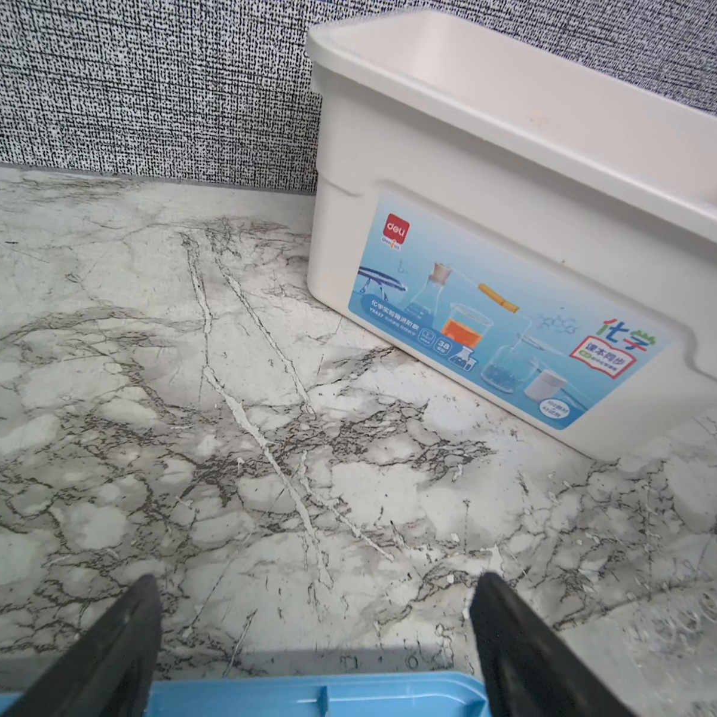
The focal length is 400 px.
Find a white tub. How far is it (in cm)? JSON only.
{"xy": [591, 205], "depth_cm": 19.6}
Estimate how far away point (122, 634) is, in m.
0.08
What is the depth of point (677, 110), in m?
0.31
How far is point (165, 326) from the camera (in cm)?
30.0
